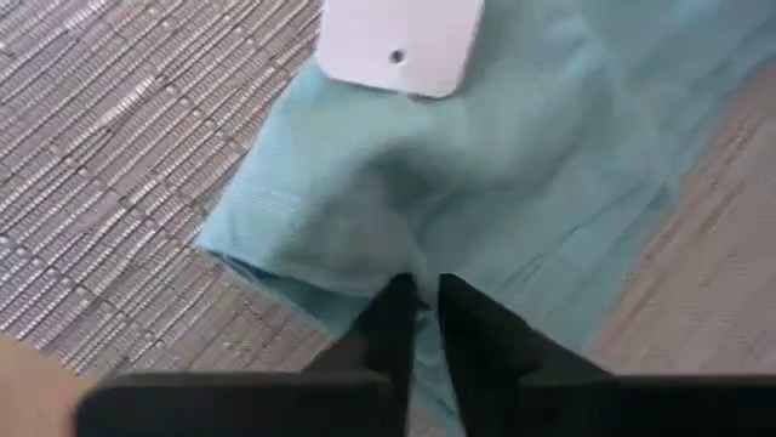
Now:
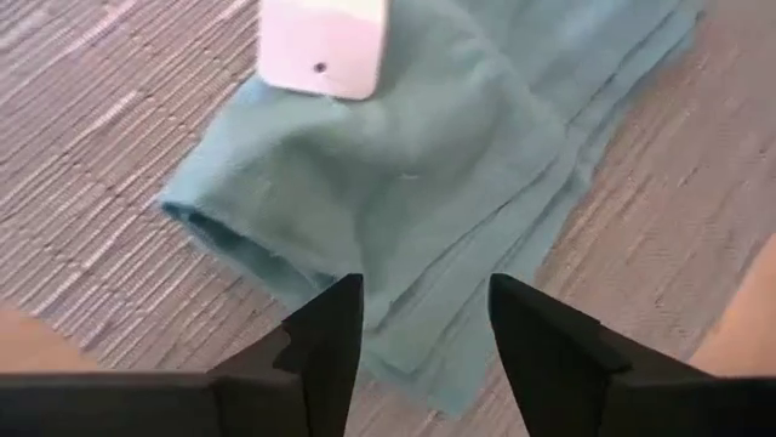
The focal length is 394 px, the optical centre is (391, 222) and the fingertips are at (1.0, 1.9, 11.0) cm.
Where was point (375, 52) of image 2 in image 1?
[467, 38]
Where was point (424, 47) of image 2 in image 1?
[519, 29]
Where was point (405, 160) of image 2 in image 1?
[489, 171]
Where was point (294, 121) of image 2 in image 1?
[360, 126]
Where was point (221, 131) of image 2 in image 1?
[271, 141]
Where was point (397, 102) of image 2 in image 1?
[482, 99]
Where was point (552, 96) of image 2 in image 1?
[650, 94]
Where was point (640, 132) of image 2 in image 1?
[734, 133]
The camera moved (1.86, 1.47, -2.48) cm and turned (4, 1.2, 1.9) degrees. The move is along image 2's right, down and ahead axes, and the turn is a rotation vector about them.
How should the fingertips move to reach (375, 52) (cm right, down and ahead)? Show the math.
Same point in image 1: (467, 38)
Lens distortion: small
Without the rotation = (467, 38) rotated by (-4, -1.2, -1.9) degrees = (451, 69)
Disparity in x = 451 - 375 = 76 px
Pixels from centre = 451 - 391 = 60 px
Depth = (focal length * move right - pixels from centre * move ahead) / disparity = (394 * 1.86 - 60 * (-2.48)) / 76 = (732.84 - (-148.8)) / 76 = 881.64 / 76 = 11.6 cm
Right of the camera = (x - centre x) * depth / focal length = (375 - 391) * 11.6 / 394 = -0.5 cm
Down from the camera = (y - centre y) * depth / focal length = (52 - 222) * 11.6 / 394 = -5.0 cm
From the fingertips = (right, down, depth) - fingertips = (-0.5, -5.0, 11.6) - (1.0, 1.9, 11.0) = (-1.5, -6.9, 0.6) cm
Between the fingers? no
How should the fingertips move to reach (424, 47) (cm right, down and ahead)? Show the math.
Same point in image 1: (519, 29)
Lens distortion: small
Without the rotation = (519, 29) rotated by (-4, -1.2, -1.9) degrees = (500, 59)
Disparity in x = 500 - 424 = 76 px
Pixels from centre = 500 - 391 = 109 px
Depth = (focal length * move right - pixels from centre * move ahead) / disparity = (394 * 1.86 - 109 * (-2.48)) / 76 = (732.84 - (-270.32)) / 76 = 1003.16 / 76 = 13.2 cm
Right of the camera = (x - centre x) * depth / focal length = (424 - 391) * 13.2 / 394 = 1.1 cm
Down from the camera = (y - centre y) * depth / focal length = (47 - 222) * 13.2 / 394 = -5.9 cm
From the fingertips = (right, down, depth) - fingertips = (1.1, -5.9, 13.2) - (1.0, 1.9, 11.0) = (0.1, -7.8, 2.2) cm
Between the fingers? no
